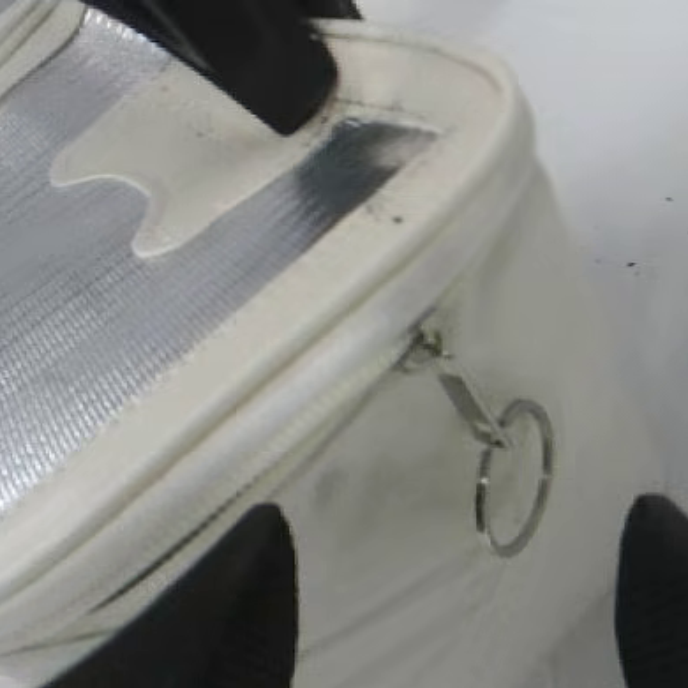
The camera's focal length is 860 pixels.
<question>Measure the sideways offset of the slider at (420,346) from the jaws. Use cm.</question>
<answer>About 0.6 centimetres to the left.</answer>
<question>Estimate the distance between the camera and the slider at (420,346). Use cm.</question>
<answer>I'd estimate 15.2 centimetres.</answer>
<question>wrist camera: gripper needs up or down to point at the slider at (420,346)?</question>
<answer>Up in the wrist-cam view.</answer>
